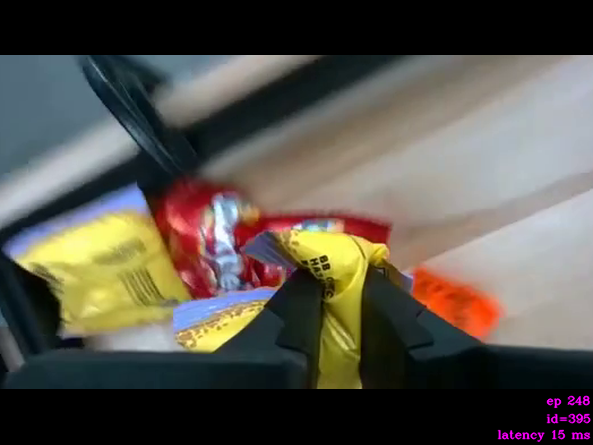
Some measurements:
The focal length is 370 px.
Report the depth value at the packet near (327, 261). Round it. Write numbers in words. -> eight centimetres
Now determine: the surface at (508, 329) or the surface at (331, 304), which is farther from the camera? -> the surface at (508, 329)
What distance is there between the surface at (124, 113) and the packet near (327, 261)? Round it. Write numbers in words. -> thirteen centimetres
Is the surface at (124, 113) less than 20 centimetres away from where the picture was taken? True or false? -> true
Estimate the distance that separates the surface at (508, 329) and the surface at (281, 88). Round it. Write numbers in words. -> sixteen centimetres
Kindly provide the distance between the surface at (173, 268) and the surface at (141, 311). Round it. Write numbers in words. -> three centimetres
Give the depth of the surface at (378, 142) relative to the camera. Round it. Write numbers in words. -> eighteen centimetres
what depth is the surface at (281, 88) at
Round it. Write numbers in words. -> eighteen centimetres
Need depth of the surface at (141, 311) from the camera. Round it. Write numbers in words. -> nineteen centimetres
